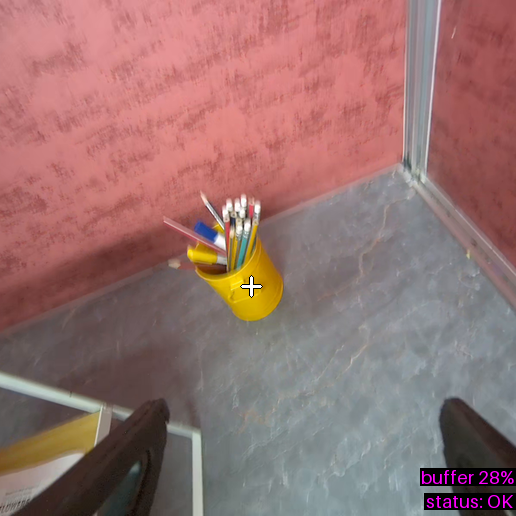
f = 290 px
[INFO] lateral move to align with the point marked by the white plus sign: Left 6 cm.
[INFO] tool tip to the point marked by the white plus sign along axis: 26 cm.
